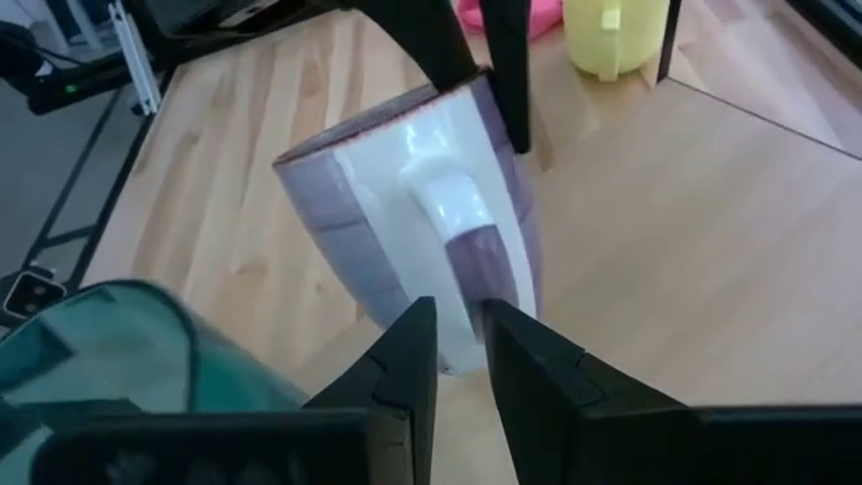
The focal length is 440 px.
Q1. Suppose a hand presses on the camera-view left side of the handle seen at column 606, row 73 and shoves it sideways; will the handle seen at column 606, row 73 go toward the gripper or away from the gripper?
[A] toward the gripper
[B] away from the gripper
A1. B

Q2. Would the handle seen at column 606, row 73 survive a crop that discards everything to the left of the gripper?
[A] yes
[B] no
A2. A

